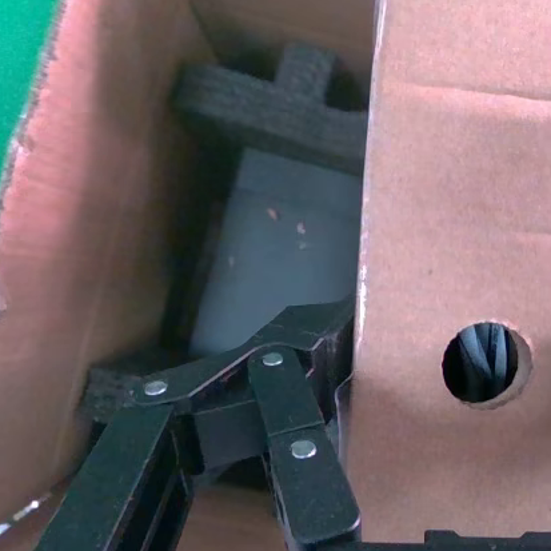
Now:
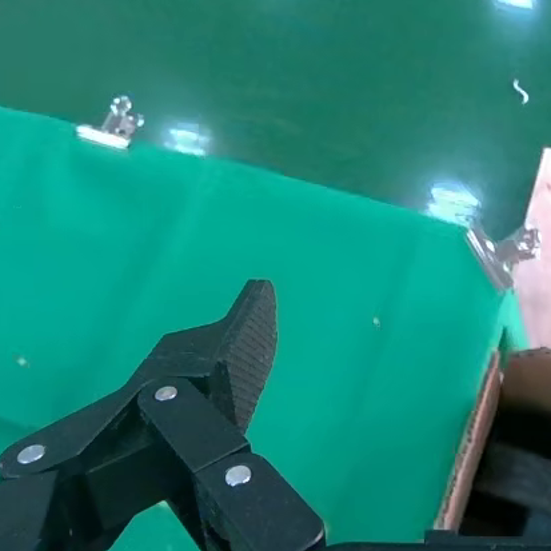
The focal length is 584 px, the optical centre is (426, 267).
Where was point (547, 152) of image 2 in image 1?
out of view
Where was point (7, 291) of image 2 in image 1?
out of view
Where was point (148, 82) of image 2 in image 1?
out of view
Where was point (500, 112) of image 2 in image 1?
out of view
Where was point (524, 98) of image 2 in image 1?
out of view
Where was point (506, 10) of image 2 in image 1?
out of view
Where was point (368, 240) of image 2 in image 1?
out of view
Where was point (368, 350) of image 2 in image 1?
out of view
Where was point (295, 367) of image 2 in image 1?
out of view
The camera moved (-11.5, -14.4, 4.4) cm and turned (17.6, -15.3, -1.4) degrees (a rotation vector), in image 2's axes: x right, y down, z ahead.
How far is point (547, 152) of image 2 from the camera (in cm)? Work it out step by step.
Match in image 1: out of view, so can't triangulate
Depth by eye ≈ 59.4 cm
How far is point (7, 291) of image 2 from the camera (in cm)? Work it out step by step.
Match in image 1: out of view, so can't triangulate
Depth by eye ≈ 60.8 cm
